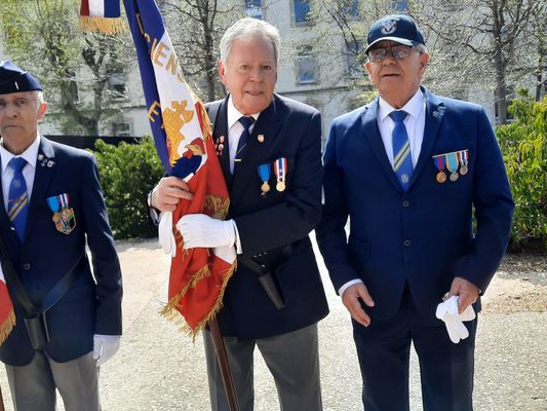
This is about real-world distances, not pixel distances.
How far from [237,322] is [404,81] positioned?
1.30m

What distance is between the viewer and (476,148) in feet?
8.58

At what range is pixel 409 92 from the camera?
2.64 metres

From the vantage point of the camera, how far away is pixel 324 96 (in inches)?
1248

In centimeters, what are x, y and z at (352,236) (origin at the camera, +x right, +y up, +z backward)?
(38, -15, -277)

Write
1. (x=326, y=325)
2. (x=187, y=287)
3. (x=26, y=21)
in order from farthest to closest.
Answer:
(x=26, y=21)
(x=326, y=325)
(x=187, y=287)

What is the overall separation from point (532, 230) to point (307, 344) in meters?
5.45

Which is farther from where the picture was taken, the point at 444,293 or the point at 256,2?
the point at 256,2

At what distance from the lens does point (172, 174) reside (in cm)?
243

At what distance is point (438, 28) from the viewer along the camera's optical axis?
48.7 ft

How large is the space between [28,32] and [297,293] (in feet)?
83.5

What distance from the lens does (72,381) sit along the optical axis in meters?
2.66

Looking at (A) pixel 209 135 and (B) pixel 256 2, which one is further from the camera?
(B) pixel 256 2

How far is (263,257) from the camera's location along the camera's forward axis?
8.26 ft

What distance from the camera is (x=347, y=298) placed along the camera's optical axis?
264 centimetres

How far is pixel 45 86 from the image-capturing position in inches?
1057

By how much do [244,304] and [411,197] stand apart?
0.87 meters

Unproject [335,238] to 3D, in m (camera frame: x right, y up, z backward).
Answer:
(0.29, -0.16, -2.73)

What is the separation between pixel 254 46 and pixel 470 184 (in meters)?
1.13

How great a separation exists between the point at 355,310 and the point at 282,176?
699 mm

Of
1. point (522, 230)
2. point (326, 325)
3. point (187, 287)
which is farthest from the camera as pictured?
point (522, 230)

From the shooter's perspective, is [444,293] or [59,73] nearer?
[444,293]

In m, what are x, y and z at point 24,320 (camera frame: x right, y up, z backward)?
(-1.13, -0.52, -2.61)
